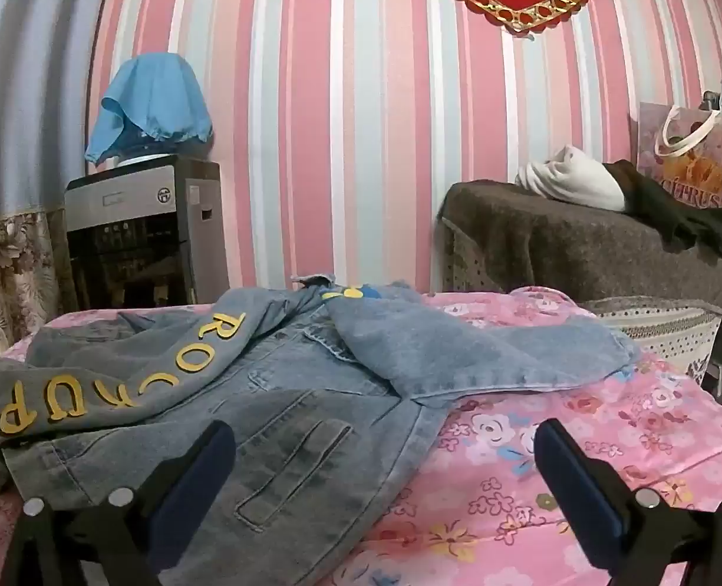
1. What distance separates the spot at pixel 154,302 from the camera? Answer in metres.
0.805
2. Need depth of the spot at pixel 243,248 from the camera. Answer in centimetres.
105.2
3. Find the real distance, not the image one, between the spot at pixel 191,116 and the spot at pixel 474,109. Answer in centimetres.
78.3
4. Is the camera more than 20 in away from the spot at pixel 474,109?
Yes.
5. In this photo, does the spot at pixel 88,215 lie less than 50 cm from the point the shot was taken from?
No.
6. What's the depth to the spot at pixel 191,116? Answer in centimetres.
75.2
